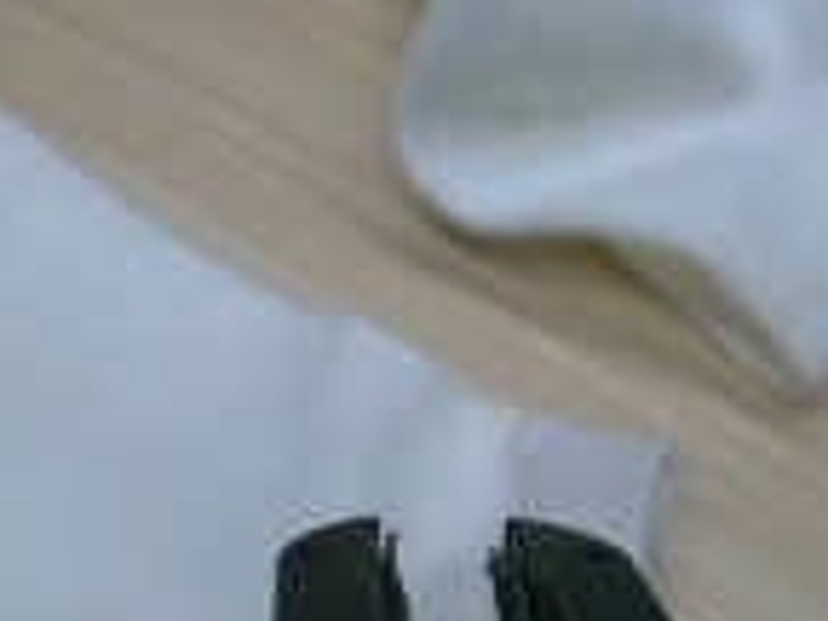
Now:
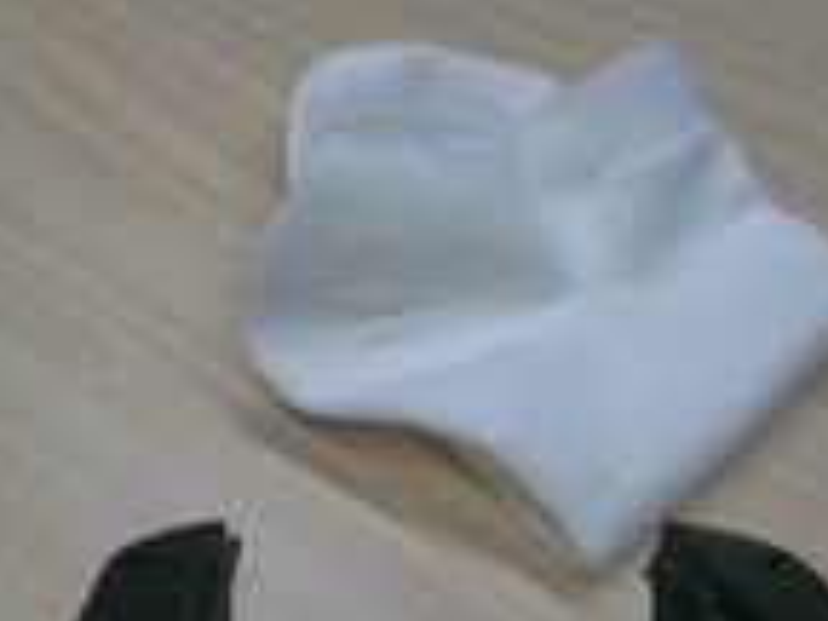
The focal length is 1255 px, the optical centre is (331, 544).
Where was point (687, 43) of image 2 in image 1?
out of view
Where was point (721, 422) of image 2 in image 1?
out of view
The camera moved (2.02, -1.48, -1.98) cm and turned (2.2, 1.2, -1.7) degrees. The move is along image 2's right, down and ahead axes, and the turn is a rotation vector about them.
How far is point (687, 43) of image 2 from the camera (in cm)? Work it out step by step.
Same point in image 1: out of view, so can't triangulate
Estimated depth: about 25.9 cm
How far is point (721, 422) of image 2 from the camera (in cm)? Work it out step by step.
Same point in image 1: out of view, so can't triangulate
Estimated depth: about 18.7 cm
